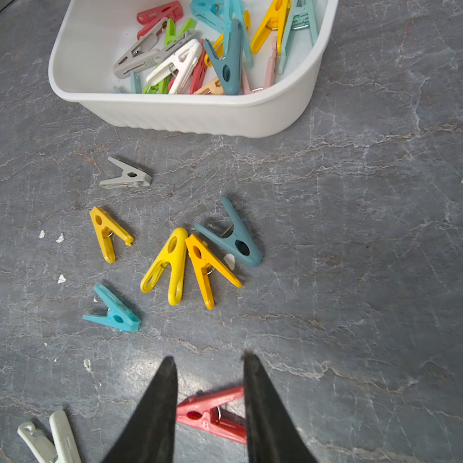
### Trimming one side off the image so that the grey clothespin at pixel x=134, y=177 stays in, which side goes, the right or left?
right

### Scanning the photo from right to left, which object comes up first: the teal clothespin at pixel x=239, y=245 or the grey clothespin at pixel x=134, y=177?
the teal clothespin

